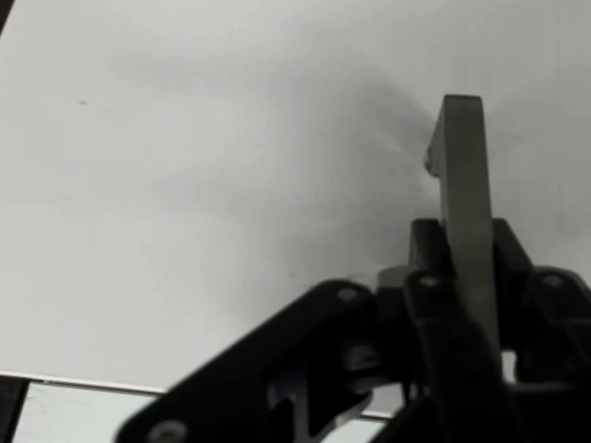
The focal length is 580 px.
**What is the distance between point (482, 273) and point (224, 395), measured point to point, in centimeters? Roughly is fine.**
7

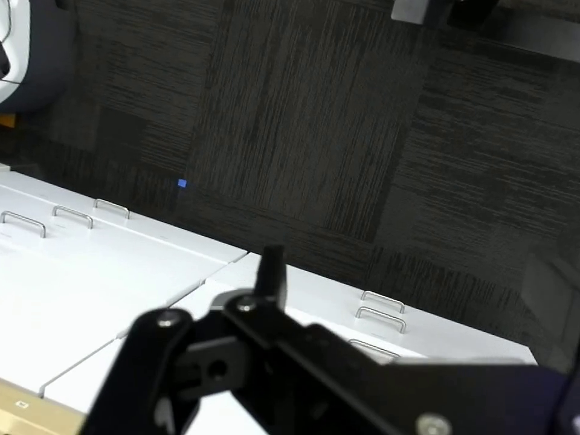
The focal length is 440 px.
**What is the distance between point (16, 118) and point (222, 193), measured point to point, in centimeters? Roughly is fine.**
70

